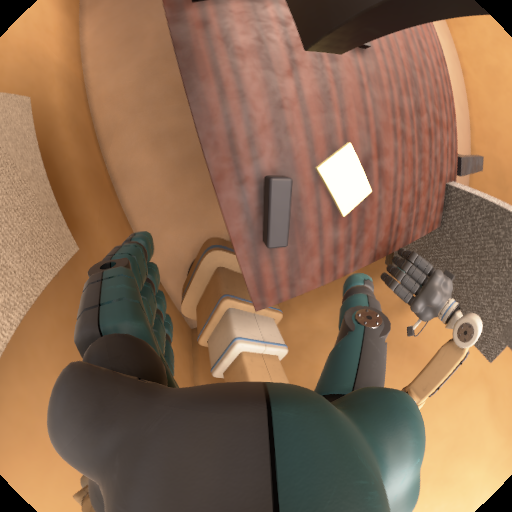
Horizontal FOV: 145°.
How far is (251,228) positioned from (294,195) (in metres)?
0.104

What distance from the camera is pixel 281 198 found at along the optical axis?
32.7cm

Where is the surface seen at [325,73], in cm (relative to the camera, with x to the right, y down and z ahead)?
(13.3, -34.9, 26.0)

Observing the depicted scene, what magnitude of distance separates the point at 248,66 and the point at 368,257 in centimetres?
53.3

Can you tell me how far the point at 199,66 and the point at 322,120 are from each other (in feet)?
0.791

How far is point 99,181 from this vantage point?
28.54 inches

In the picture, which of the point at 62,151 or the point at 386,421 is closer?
the point at 386,421

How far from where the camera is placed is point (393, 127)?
1.117ft

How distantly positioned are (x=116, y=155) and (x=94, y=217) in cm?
40.1

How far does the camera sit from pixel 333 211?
40.9 centimetres

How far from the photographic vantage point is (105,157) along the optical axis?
78.1cm

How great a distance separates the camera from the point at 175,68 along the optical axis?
660 millimetres

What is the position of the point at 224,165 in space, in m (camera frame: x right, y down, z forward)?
(-0.053, -0.151, 0.313)

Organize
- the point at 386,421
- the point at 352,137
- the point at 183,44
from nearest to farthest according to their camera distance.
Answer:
the point at 386,421 < the point at 183,44 < the point at 352,137

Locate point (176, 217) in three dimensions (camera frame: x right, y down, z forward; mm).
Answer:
(-443, -214, 1057)

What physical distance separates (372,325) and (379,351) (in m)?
0.018

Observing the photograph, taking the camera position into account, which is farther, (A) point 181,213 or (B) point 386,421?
(A) point 181,213

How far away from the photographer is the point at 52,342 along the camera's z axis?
28.6cm

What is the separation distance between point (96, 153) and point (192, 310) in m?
1.037

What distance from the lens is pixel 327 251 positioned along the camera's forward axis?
1.494 ft

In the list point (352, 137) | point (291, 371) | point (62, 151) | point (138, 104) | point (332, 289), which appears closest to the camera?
point (352, 137)

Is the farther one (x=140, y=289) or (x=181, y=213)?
(x=181, y=213)

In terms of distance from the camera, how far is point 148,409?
0.083ft
